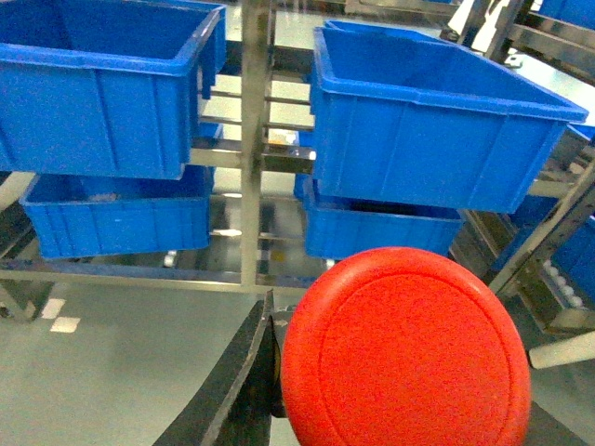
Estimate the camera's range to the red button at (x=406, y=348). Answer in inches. Approximately 2.5 in.
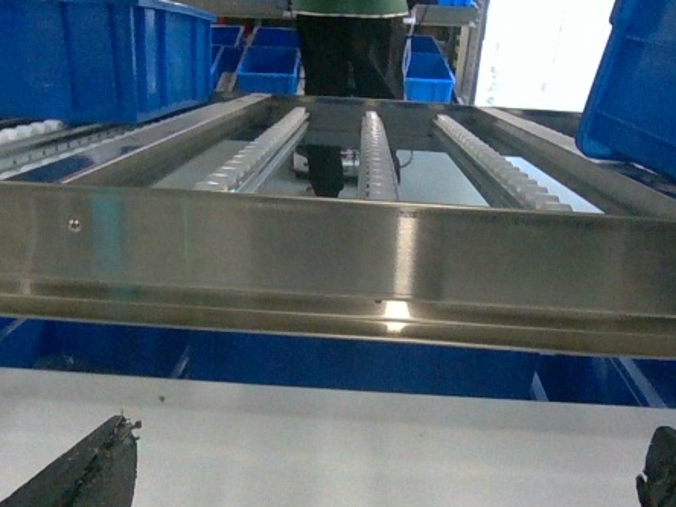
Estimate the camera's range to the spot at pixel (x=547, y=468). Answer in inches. Approximately 17.1 in.
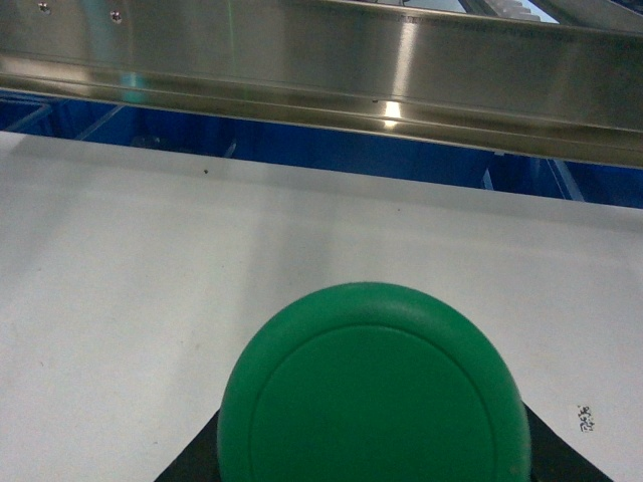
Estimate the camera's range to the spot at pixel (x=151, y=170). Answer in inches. Approximately 16.8 in.
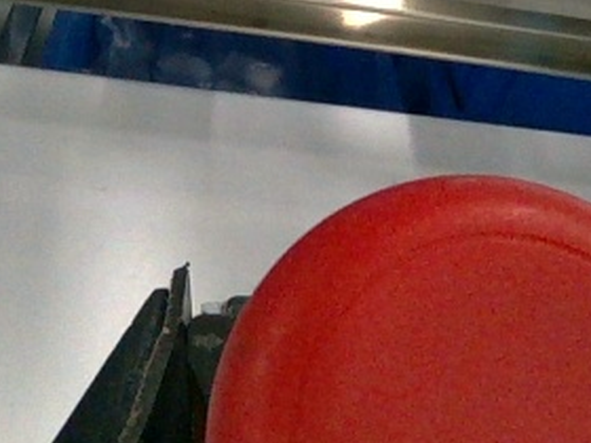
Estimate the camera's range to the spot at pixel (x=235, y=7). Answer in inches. Approximately 14.0 in.
